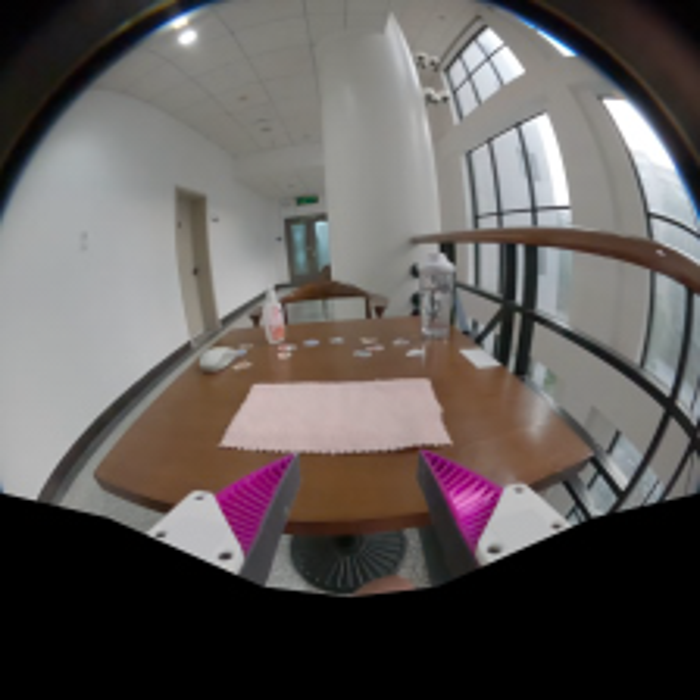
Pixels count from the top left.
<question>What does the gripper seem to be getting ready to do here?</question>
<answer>It seems to be about to handle the cloth laid out on the table, perhaps to fold it.</answer>
<question>Need depth of point x=389, y=204 from the camera.</question>
<answer>159.9 cm</answer>
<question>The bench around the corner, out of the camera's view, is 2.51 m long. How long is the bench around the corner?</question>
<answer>The bench around the corner is 2.51 m long.</answer>
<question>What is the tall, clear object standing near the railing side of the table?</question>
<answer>It is a clear plastic bottle.</answer>
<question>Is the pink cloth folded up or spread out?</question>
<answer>Spread out flat</answer>
